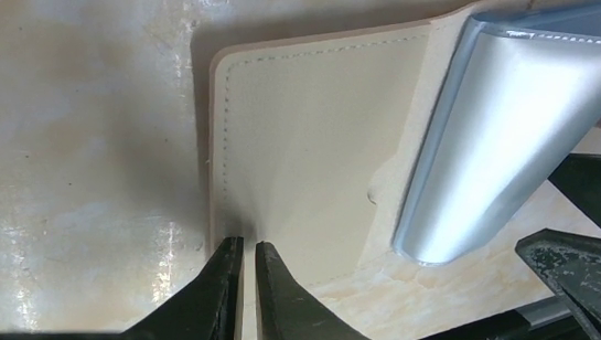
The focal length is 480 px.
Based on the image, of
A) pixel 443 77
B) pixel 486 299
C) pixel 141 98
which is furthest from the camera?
pixel 486 299

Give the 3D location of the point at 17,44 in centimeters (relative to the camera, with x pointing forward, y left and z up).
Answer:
(8.8, 5.5, 2.5)

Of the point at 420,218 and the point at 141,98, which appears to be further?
the point at 420,218

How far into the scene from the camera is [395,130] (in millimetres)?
154

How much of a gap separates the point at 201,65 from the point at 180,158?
2.6cm

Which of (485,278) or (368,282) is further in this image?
(485,278)

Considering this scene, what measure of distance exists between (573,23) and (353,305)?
13.7 cm

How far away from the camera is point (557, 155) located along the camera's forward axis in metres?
0.170

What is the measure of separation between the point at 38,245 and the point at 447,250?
14.4cm

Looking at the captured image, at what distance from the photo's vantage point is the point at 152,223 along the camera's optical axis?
133 millimetres

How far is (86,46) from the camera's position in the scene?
0.313ft

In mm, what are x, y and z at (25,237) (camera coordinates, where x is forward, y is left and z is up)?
(114, 70, -17)

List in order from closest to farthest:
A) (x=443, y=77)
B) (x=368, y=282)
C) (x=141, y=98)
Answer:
(x=141, y=98) → (x=443, y=77) → (x=368, y=282)

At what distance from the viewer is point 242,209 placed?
139 millimetres

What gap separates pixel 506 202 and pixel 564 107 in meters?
0.040

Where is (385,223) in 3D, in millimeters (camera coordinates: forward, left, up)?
(186, -32, -21)

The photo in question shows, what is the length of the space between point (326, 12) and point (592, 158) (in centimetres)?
13.3

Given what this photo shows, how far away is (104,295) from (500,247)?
8.06 inches

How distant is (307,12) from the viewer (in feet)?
0.386

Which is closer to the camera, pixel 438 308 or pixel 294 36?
pixel 294 36

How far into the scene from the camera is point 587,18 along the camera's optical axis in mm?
159

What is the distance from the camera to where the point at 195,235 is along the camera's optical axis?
144 mm

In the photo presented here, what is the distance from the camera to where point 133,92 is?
0.106m
